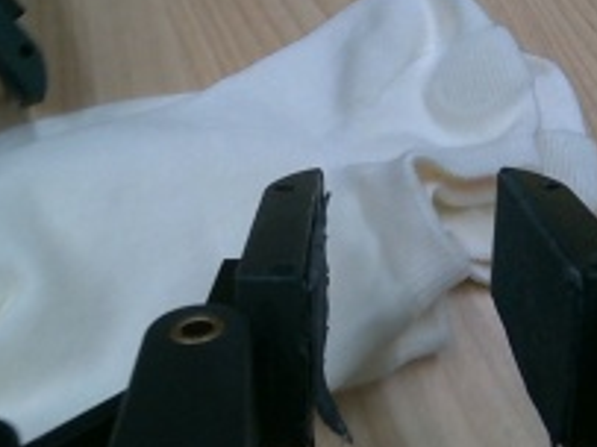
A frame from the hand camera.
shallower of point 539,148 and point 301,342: point 301,342
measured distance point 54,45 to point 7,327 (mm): 103
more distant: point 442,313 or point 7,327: point 442,313
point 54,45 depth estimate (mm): 182
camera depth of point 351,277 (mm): 126
